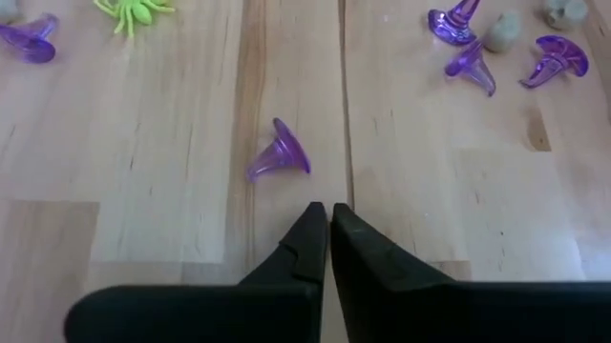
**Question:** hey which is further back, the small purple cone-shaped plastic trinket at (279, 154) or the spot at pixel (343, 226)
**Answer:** small purple cone-shaped plastic trinket at (279, 154)

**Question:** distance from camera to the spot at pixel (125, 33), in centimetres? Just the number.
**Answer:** 12.8

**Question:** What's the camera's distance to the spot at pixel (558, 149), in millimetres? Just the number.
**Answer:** 128

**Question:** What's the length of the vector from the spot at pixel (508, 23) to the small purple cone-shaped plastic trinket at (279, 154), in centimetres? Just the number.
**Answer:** 11.8

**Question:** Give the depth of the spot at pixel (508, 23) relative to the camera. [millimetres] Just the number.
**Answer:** 136

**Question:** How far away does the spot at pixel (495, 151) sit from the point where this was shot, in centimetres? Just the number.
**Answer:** 12.5

